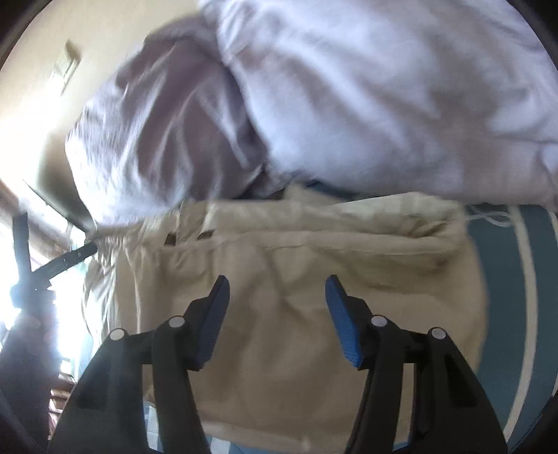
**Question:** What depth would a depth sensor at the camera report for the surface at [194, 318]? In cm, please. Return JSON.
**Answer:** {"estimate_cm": 7.7}

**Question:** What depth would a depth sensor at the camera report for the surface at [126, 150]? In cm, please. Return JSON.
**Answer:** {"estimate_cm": 27.0}

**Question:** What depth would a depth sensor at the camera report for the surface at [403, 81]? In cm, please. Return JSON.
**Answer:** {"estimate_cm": 12.7}

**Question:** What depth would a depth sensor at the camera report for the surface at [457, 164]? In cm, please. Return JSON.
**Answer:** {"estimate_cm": 15.4}

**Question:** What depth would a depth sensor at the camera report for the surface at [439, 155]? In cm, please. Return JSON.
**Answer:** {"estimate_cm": 15.7}

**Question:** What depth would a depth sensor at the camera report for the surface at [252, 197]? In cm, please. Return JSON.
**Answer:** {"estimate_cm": 33.6}

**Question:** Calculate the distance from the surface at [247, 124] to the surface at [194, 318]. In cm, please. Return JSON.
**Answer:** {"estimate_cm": 24.2}

